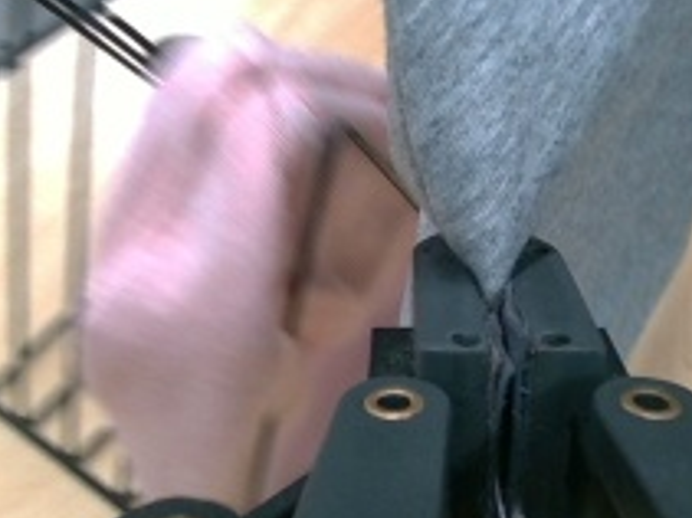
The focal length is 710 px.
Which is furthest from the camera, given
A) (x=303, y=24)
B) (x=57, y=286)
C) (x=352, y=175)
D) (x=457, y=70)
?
(x=303, y=24)

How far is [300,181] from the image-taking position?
0.589 ft

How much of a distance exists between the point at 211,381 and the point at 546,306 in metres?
0.128

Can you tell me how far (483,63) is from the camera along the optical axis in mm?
88

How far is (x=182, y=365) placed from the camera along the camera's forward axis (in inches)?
7.65

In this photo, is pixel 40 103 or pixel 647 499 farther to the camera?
pixel 40 103

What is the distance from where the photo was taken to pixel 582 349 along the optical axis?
0.076 m

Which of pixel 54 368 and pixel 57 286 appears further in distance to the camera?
pixel 57 286

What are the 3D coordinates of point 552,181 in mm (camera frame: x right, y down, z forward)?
(28, -10, 95)

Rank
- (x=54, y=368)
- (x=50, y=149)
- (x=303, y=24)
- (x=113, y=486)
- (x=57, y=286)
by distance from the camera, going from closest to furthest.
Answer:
(x=113, y=486) → (x=54, y=368) → (x=57, y=286) → (x=50, y=149) → (x=303, y=24)

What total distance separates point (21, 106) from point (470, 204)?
0.453m

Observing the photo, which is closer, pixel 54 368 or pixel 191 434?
pixel 191 434

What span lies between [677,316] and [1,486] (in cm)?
33.1

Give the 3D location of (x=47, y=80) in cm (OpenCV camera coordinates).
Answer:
(-19.8, -12.0, 49.2)

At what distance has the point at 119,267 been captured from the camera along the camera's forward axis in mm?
195

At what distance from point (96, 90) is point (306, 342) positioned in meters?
0.346

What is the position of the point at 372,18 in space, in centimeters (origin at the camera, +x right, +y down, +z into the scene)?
(2.0, -17.6, 51.6)

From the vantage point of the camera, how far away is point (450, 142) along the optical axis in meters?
0.092

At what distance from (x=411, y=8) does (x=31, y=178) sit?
402 mm

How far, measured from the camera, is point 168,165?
188mm

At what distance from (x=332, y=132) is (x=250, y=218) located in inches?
1.34

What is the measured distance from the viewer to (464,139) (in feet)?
0.300

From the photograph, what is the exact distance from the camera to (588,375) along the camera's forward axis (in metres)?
0.076
